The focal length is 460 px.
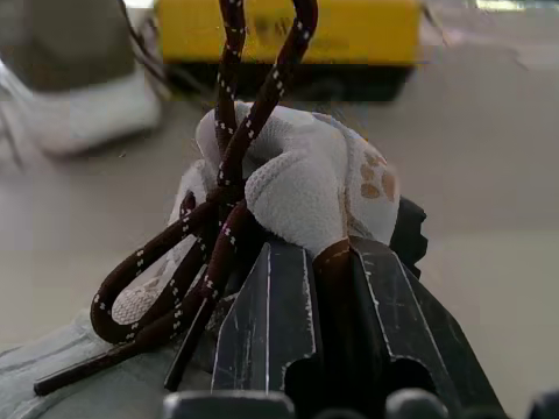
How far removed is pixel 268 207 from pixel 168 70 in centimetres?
32.8

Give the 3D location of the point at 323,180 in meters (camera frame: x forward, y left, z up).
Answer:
(0.091, -0.009, 0.006)

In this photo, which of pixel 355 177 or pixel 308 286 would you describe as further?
pixel 355 177

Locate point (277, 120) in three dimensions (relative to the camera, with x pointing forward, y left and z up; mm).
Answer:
(110, 0, 21)

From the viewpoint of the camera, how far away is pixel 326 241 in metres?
0.09

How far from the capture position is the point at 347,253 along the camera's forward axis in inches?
3.29

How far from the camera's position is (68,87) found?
31.8cm

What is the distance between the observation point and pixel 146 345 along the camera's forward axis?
99mm

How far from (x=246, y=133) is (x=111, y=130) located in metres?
0.25

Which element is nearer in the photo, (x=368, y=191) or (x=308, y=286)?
(x=308, y=286)

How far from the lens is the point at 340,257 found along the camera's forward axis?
83 millimetres

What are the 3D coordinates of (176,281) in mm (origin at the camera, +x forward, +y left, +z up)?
(105, 23, -16)

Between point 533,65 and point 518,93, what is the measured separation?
0.09 metres

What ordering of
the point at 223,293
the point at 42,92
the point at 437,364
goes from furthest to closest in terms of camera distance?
1. the point at 42,92
2. the point at 223,293
3. the point at 437,364

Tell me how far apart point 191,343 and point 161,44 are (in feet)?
1.02

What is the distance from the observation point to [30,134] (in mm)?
327

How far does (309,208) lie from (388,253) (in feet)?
0.06

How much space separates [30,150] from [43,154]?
1.0 cm

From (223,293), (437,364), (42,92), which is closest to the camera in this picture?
(437,364)

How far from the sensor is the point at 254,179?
0.09 metres

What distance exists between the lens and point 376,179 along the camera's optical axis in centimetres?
11.6

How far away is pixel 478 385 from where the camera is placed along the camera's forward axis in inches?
2.34

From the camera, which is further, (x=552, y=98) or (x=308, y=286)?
(x=552, y=98)
